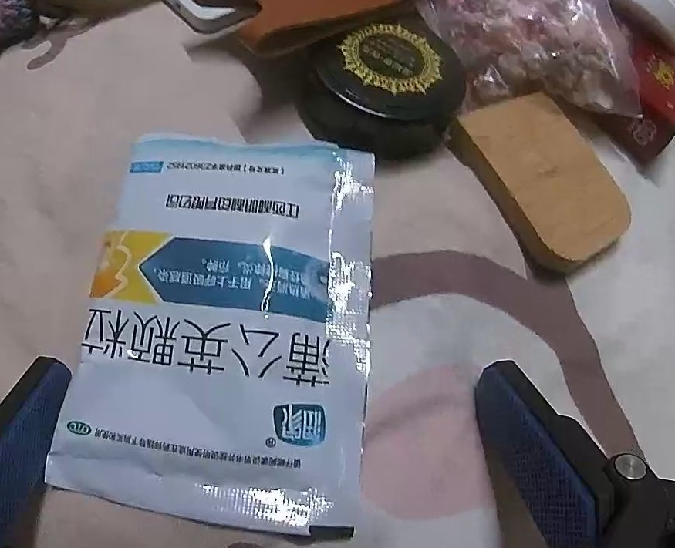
Input: Estimate the camera's range to point column 110, row 75. In cm, please. Reply in plain English.
Output: Close to 13.2cm.
Input: Compared with point column 116, row 75, is point column 453, row 472 closer to the camera? (Y/N)
Output: Y
Input: Let me know the depth of point column 563, row 335. In cm, please. Reply in plain English.
Output: Around 11.7cm.
Input: what depth is point column 636, row 105 at
In cm, please. Reply in plain English.
Output: 13.0cm from the camera.
Input: Between point column 448, row 317 and point column 496, row 115, how far is it? In cm, please. Reply in plain English.
Output: Just about 6.5cm.
